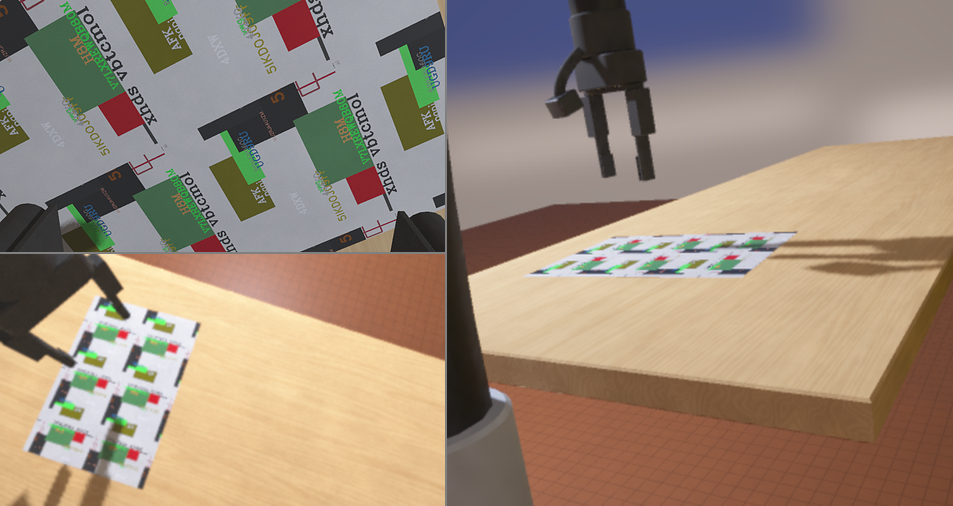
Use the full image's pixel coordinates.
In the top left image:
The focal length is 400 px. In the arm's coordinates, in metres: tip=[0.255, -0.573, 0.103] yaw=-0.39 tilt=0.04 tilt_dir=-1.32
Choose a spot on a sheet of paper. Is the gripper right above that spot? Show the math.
Sheet of paper: pixel (222, 120)
Where the gripper would land: (223, 109)
Error right in the image ~ -0.001 m
Error up in the image ~ -0.006 m
Image right, in the arm's axes = (cos(yaw), sin(yaw)) = (cos(-0.39), sin(-0.39)) = (0.925, -0.380)
Image up, in the arm's axes = (-sin(yaw), cos(yaw)) = (0.380, 0.925)
Move = error right * image right + error up * image up = -0.001 * (0.925, -0.380) + (-0.006) * (0.380, 0.925) = (-0.003, -0.005) m
Target = tip + move = (0.255, -0.573) + (-0.003, -0.005) = (0.252, -0.578) m
Length of the move = sqrt((-0.003)**2 + (-0.005)**2) = 0.006 m
Lined up (within 0.02 m)? 0.006 < 0.02, so yes
